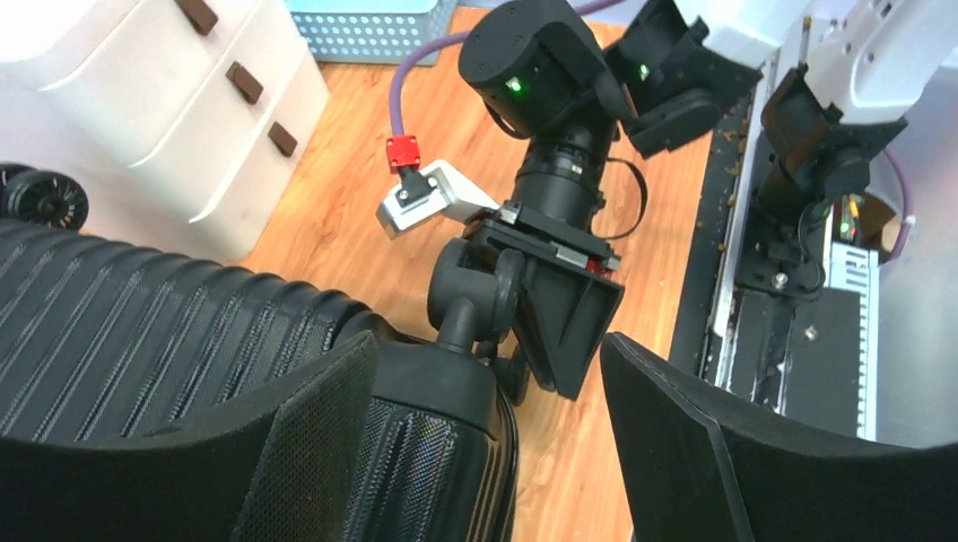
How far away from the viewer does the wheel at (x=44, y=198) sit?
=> From the lens, the wheel at (x=44, y=198) is about 33.5 centimeters away.
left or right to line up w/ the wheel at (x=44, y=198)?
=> With the gripper as reference, the wheel at (x=44, y=198) sits to the left.
